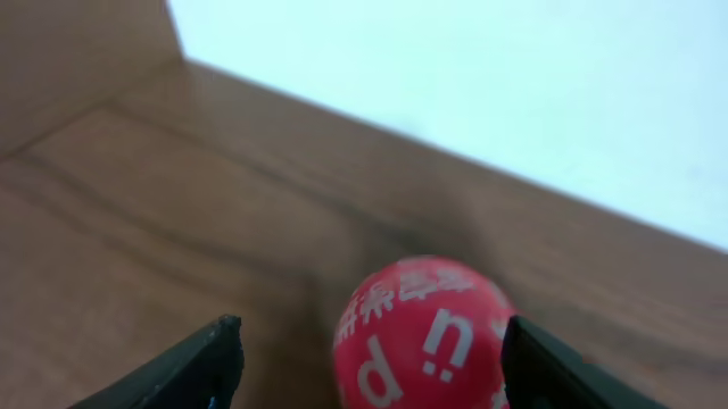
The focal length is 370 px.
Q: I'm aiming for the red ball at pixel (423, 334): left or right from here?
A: Right
